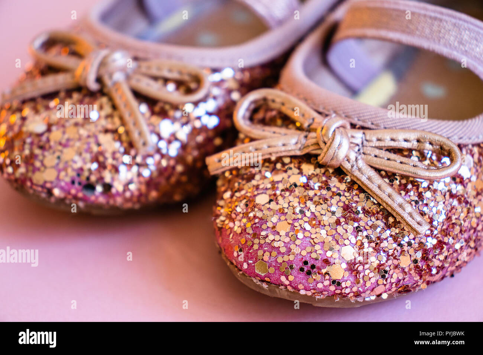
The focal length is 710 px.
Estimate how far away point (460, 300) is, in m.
0.155
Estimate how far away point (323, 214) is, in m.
0.143
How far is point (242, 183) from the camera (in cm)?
15.3
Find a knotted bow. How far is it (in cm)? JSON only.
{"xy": [339, 150], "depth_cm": 14.3}
